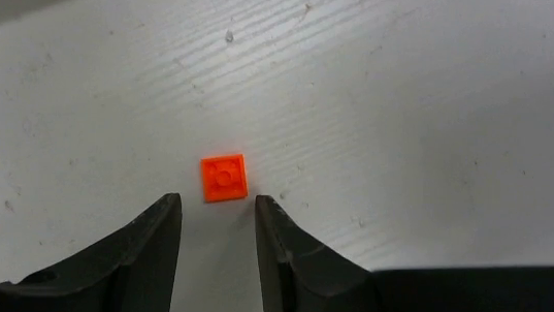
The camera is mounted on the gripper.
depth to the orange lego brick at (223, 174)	15.4 centimetres.
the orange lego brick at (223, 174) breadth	1.7 centimetres.
